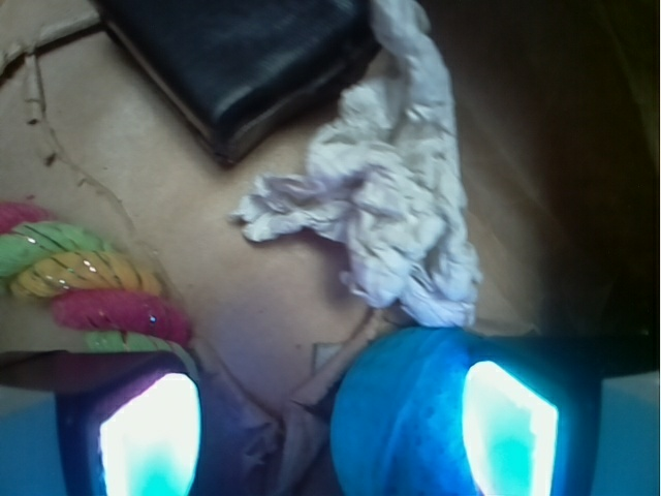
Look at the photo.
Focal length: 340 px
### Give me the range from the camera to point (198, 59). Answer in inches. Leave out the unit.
2.4

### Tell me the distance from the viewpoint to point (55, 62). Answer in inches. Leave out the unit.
3.0

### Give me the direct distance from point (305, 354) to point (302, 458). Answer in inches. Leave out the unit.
0.9

